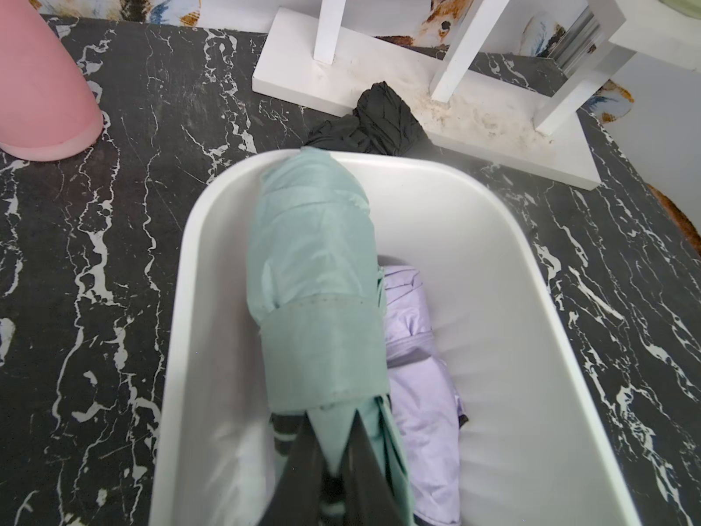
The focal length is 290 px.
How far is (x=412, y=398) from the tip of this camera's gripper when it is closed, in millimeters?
94

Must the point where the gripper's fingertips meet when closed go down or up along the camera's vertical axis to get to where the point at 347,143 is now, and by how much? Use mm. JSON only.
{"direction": "up", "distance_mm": 146}

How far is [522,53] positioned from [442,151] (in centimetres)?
36.7

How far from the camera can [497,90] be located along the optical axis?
1.408 ft

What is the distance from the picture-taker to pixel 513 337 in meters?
0.16

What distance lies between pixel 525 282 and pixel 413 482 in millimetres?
121

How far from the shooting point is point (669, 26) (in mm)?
267

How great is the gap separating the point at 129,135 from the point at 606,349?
512mm

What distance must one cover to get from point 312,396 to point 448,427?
0.442 feet

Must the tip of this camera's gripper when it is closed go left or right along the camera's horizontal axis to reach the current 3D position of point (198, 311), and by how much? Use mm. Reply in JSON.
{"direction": "left", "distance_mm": 53}

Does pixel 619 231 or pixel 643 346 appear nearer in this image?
pixel 643 346

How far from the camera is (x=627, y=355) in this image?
321 millimetres

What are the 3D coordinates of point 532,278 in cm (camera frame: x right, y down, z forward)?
(8.6, 0.6, 14.5)

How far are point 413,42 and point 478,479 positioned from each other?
1.783 feet

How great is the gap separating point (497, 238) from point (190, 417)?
15.8cm

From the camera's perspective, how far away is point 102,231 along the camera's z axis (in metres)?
0.23

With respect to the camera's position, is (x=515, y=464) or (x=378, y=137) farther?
(x=378, y=137)

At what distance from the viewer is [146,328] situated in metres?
0.21

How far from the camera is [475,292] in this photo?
17.8cm

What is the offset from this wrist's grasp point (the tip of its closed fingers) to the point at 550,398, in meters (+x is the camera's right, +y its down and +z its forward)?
(0.094, 0.008, 0.042)

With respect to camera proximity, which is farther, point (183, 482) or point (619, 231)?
point (619, 231)

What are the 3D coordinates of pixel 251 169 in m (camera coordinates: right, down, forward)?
(-0.045, -0.039, 0.129)

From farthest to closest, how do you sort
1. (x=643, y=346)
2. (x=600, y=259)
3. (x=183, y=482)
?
(x=600, y=259) → (x=643, y=346) → (x=183, y=482)

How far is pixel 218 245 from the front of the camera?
5.11 inches

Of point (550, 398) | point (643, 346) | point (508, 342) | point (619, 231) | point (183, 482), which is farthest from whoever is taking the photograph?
point (619, 231)

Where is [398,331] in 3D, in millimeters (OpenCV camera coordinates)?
(30, 40, 189)

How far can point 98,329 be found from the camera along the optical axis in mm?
202
